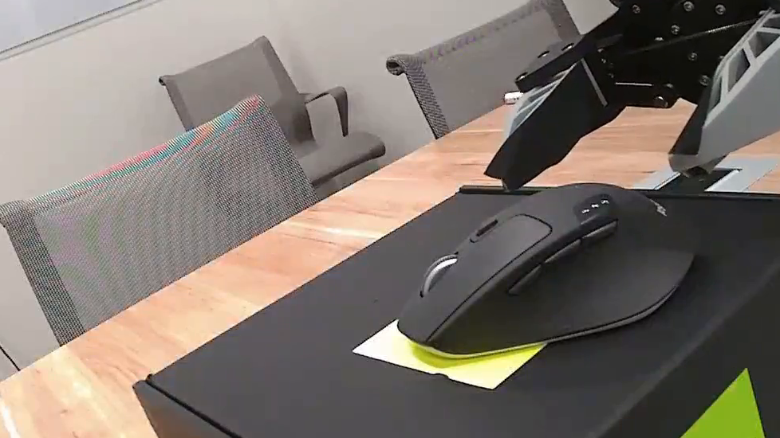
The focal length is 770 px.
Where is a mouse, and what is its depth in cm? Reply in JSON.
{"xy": [490, 295], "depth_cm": 27.5}
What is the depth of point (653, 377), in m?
0.223
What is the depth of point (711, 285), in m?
0.255
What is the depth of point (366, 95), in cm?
260.0
